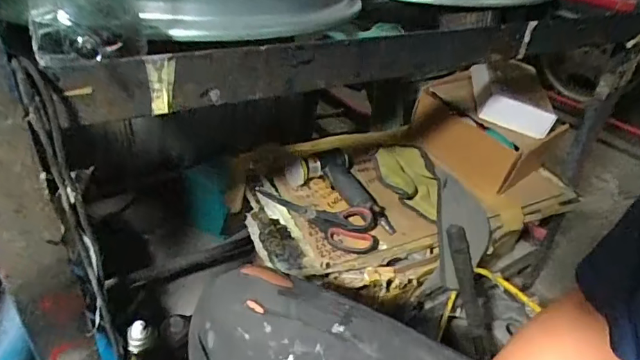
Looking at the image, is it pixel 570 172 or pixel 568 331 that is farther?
pixel 570 172

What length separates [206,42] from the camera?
0.425m

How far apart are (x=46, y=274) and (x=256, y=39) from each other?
0.274 m

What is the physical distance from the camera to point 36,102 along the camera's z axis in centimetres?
31.1

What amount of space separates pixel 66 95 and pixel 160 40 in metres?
0.114

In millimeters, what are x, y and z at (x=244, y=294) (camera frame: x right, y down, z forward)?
(-69, 107, 421)

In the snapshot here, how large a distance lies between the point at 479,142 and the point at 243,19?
927mm

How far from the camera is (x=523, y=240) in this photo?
3.456ft

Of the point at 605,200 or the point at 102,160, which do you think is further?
the point at 605,200

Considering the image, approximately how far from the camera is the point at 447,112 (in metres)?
0.912

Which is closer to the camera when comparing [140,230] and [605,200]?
[140,230]

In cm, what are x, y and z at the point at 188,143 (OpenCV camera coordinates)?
(-33.8, -9.3, 118.2)

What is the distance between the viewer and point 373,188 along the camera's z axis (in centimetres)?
78.6

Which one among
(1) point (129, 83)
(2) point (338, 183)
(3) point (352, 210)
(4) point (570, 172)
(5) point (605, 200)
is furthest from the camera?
(5) point (605, 200)

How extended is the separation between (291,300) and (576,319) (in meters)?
0.248

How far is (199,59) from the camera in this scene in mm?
361

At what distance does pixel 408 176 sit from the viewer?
0.737 m

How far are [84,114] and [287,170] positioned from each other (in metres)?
0.450

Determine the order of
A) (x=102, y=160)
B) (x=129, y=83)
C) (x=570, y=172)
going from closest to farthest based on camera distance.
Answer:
(x=129, y=83) < (x=570, y=172) < (x=102, y=160)

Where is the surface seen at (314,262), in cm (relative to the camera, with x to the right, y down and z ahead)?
(-0.8, 11.8, 63.9)

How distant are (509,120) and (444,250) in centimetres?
27.2

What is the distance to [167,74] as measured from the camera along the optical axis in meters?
0.351

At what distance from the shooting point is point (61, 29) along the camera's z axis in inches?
12.75
